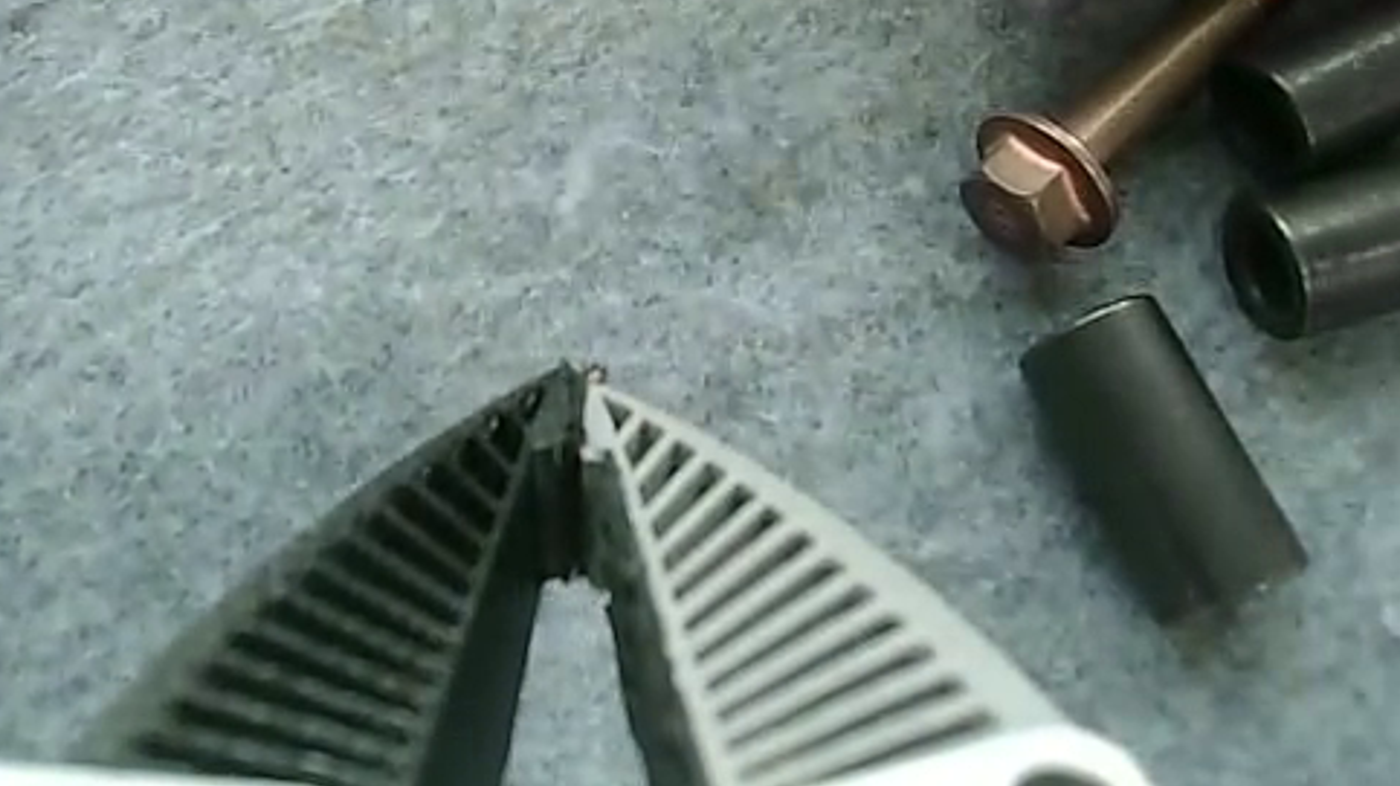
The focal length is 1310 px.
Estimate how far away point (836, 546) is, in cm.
9.9
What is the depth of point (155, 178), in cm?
18.1
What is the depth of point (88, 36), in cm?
19.1
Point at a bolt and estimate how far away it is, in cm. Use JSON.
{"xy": [1152, 76], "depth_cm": 16.5}
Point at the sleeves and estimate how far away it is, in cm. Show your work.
Pixel: (1157, 451)
Edge pixels: (1088, 504), (1227, 421)
Span in the image = sqrt((1227 - 1088)**2 + (504 - 421)**2) = 162 px
Real span ~ 1.8 cm
Depth = focal length * real span / span in the image = 1310 * 1.8 / 162 = 14.6 cm
